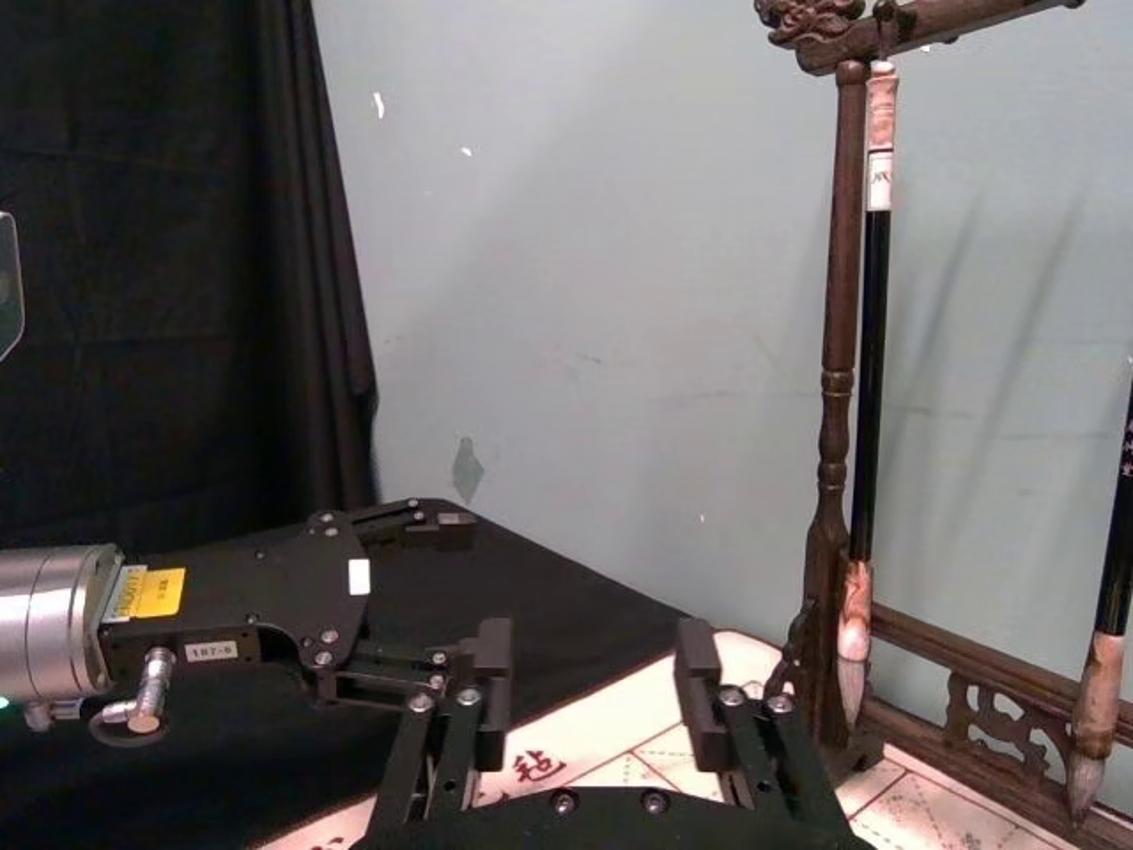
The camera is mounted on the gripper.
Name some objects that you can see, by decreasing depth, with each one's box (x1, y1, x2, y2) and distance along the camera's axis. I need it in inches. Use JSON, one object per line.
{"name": "black curtain", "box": [0, 0, 375, 551], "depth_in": 32.3}
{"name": "calligraphy brush", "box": [837, 60, 899, 728], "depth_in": 11.1}
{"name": "calligraphy brush", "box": [1067, 386, 1133, 823], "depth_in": 8.6}

